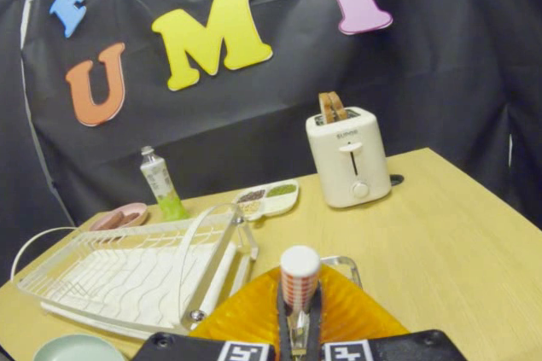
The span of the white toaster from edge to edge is 122 mm.
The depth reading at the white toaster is 458 mm.
